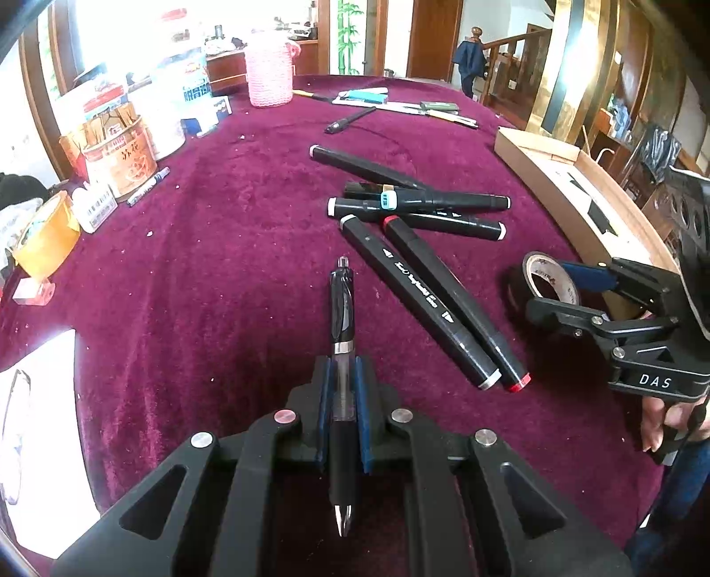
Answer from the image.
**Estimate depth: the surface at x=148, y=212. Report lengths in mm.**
around 218 millimeters

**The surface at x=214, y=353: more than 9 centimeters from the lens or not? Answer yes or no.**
yes

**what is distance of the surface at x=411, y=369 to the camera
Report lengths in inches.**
around 5.5 inches

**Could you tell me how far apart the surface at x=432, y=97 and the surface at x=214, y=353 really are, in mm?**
around 616 millimeters

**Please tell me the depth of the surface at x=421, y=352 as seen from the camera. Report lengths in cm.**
around 14.6 centimeters

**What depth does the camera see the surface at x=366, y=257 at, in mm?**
around 179 millimeters

